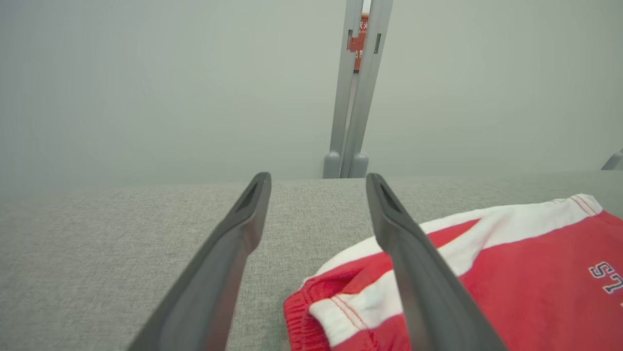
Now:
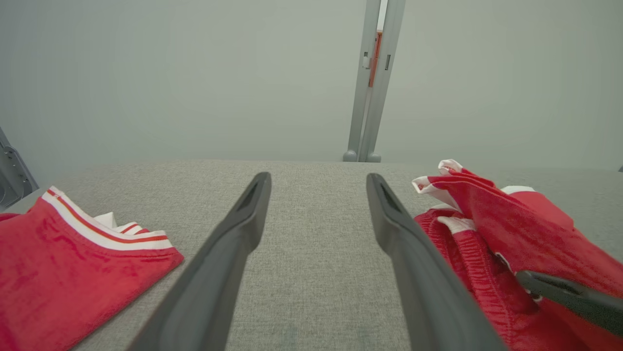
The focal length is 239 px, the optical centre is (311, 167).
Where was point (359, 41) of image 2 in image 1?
[343, 17]
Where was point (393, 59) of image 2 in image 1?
[384, 40]
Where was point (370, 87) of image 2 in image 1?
[355, 73]
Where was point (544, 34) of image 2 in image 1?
[555, 12]
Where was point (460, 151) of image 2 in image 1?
[456, 148]
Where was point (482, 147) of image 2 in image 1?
[479, 143]
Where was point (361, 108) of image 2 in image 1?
[345, 101]
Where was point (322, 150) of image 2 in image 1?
[299, 152]
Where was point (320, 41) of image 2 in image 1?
[292, 14]
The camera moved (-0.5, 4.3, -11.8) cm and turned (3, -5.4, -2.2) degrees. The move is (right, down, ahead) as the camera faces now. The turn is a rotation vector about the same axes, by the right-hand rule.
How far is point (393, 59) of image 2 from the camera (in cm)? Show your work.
In image 1: (384, 40)
Lens distortion: small
Without the rotation = (384, 40) rotated by (-3, 5.4, 2.2) degrees = (412, 55)
Disparity in x = 412 - 393 = 19 px
Pixels from centre = 412 - 311 = 101 px
Depth = (focal length * move right - pixels from centre * move ahead) / disparity = (239 * (-0.5) - 101 * (-11.8)) / 19 = (-119.5 - (-1191.8)) / 19 = 1072.3 / 19 = 56.4 cm
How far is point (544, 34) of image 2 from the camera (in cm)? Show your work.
In image 1: (555, 12)
Lens distortion: too large to triangulate
Estimated depth ≈ 54.0 cm
